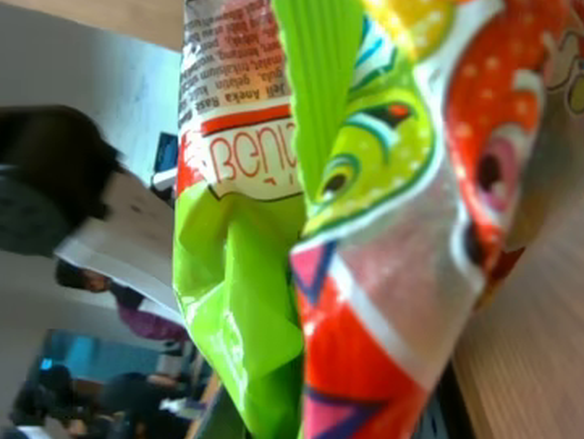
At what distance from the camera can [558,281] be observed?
0.377 metres

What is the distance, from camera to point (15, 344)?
416.2cm

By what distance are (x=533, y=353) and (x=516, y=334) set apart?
0.078ft

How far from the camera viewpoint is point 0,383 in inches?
162.46

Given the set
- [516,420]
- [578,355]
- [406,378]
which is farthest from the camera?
[516,420]

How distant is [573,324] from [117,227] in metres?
0.311

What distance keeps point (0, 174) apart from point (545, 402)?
0.378m

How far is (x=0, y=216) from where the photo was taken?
0.320 meters

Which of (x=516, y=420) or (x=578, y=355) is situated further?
(x=516, y=420)

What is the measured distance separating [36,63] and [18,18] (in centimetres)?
29.1

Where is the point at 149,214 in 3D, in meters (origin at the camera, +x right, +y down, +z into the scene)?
(-0.098, -0.003, 0.360)

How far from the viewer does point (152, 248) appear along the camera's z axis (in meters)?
0.361

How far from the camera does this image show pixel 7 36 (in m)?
3.292

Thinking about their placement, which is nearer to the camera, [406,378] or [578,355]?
[406,378]

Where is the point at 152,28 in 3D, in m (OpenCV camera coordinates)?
(-0.202, -0.277, 0.748)

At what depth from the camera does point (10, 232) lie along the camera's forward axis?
0.331 m

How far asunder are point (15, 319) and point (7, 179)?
443.8 cm

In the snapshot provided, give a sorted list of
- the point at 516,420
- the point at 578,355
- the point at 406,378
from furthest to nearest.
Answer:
1. the point at 516,420
2. the point at 578,355
3. the point at 406,378

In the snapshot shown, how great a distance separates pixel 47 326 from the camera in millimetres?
4204

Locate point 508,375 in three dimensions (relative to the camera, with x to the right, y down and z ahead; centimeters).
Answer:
(16.4, 11.8, 40.4)

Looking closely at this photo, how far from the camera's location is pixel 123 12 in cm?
73.5

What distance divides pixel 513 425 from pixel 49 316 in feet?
14.432
